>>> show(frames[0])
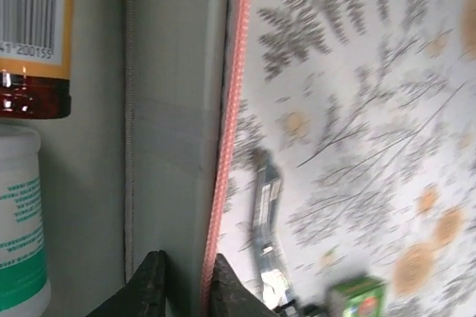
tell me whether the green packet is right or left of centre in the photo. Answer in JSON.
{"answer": "right"}
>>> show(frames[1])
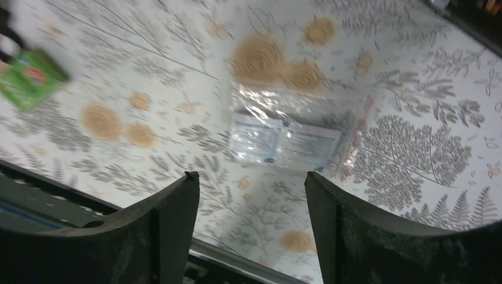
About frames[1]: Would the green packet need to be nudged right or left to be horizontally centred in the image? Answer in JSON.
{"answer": "right"}
